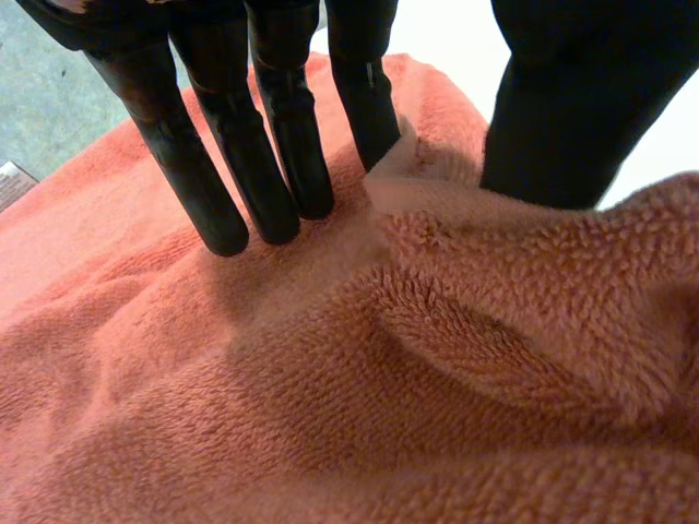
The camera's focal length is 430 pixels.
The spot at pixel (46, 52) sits 0.537 m from the camera.
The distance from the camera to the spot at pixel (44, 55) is 0.537 m.
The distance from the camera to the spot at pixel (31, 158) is 0.580 m.
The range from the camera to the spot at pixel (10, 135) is 0.560 m.
